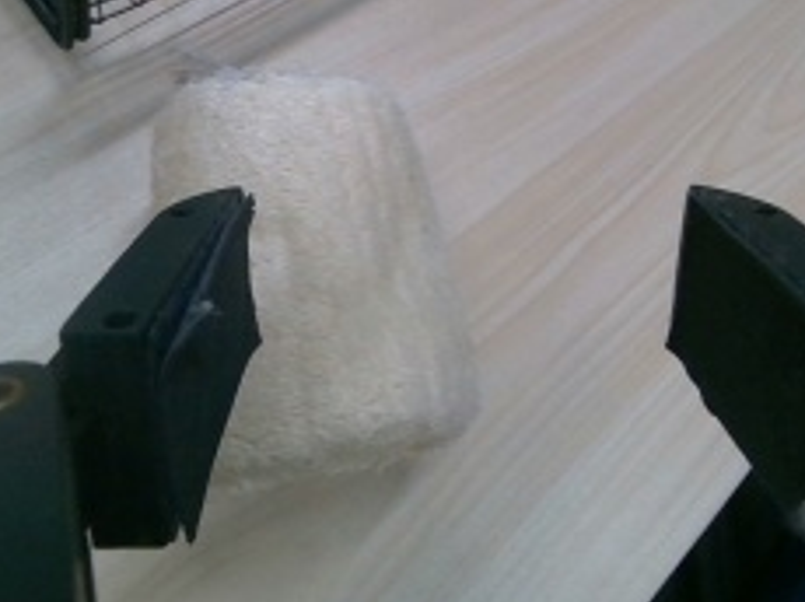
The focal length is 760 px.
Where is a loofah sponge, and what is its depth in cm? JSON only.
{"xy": [358, 393], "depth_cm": 12.8}
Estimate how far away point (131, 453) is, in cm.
7.1
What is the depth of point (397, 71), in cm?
23.1
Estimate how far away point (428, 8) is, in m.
0.243
